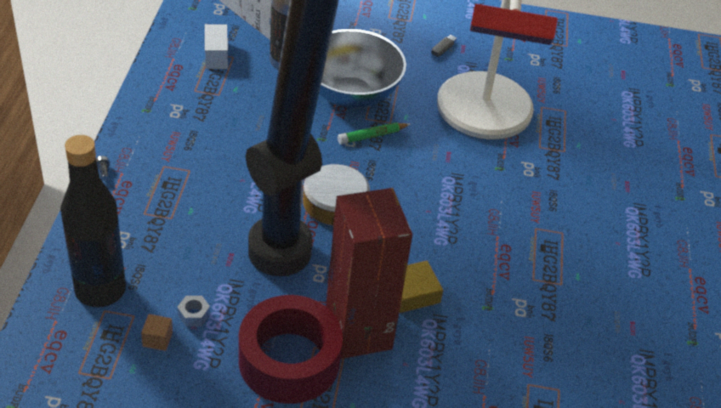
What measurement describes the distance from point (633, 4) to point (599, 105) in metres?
1.428

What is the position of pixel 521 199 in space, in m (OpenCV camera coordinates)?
(0.215, -0.006, 1.421)

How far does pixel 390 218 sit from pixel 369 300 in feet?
0.340

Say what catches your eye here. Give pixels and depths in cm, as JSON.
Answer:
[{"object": "cube", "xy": [156, 332], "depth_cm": 118.6}, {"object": "block", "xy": [216, 47], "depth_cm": 153.8}]

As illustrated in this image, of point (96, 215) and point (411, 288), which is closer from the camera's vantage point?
point (96, 215)

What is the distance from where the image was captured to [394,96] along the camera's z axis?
154.7 centimetres

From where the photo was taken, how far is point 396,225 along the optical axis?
43.06 inches

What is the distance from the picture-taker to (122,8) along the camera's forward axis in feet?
8.807

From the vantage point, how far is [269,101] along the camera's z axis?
151.6 cm

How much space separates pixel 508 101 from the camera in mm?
1533

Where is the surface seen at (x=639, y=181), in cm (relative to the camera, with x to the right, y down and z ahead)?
(38.5, -3.1, 146.5)

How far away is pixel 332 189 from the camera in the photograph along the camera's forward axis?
1355 mm

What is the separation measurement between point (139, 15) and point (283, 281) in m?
1.565

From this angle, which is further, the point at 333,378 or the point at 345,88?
the point at 345,88

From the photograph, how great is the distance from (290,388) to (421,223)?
32.6cm

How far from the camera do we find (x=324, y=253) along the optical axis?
132.5 cm

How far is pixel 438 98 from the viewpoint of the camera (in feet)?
5.024

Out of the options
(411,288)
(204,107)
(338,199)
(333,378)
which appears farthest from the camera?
(204,107)
